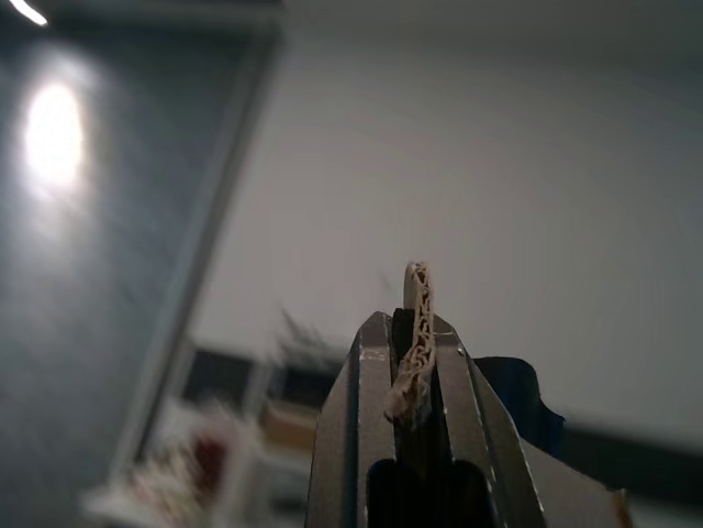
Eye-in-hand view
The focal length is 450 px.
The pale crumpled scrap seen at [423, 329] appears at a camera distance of 8.2 cm.
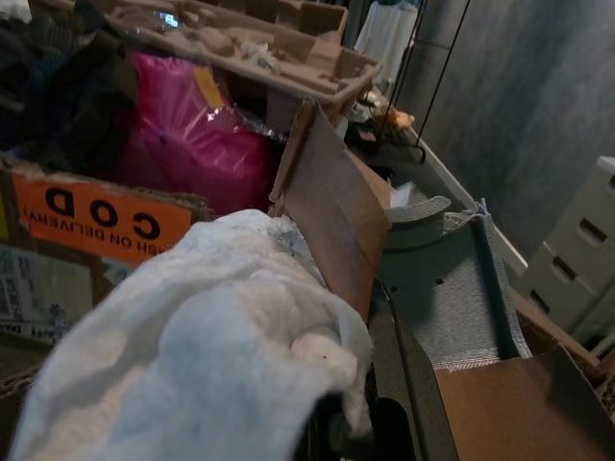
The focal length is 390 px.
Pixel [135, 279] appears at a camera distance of 7.9 cm.
